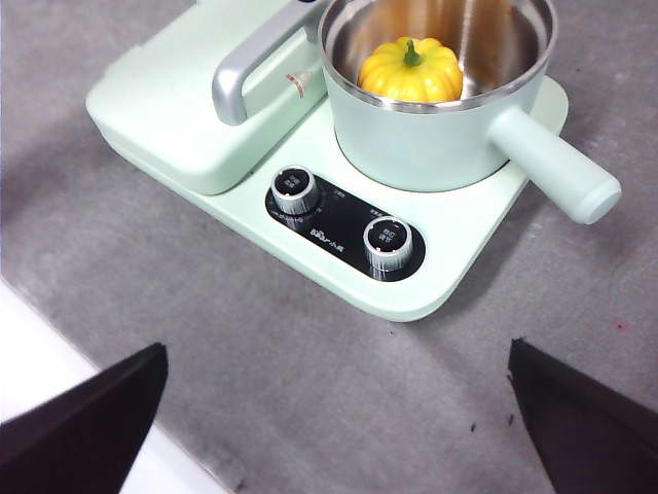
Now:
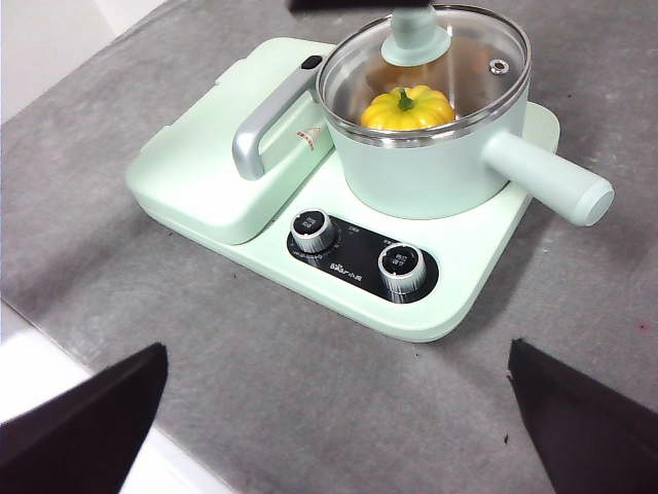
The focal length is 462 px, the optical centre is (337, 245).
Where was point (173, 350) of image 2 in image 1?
[133, 301]
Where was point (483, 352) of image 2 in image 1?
[459, 336]
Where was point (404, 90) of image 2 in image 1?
[412, 42]
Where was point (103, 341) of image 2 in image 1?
[55, 282]
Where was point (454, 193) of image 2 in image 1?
[453, 169]
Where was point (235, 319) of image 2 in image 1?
[202, 274]
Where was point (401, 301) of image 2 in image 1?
[383, 278]
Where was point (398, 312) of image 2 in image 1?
[378, 289]
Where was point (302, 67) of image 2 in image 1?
[299, 0]
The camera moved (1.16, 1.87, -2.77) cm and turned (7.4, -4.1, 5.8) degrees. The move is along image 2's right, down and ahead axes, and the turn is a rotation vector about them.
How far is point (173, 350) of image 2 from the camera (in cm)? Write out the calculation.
In image 1: (133, 301)
Lens distortion: small
Without the rotation = (133, 301) rotated by (-7.4, 4.1, -5.8) degrees = (176, 379)
Disparity in y = 379 - 350 = 29 px
Pixels from centre = 379 - 245 = 134 px
Depth = (focal length * move down - pixels from centre * move ahead) / disparity = (462 * 1.87 - 134 * (-2.77)) / 29 = (863.94 - (-371.18)) / 29 = 1235.12 / 29 = 42.6 cm
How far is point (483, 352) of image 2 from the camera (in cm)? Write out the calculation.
In image 1: (459, 336)
Lens distortion: small
Without the rotation = (459, 336) rotated by (-7.4, 4.1, -5.8) degrees = (512, 387)
Disparity in y = 387 - 352 = 35 px
Pixels from centre = 387 - 245 = 142 px
Depth = (focal length * move down - pixels from centre * move ahead) / disparity = (462 * 1.87 - 142 * (-2.77)) / 35 = (863.94 - (-393.34)) / 35 = 1257.28 / 35 = 35.9 cm
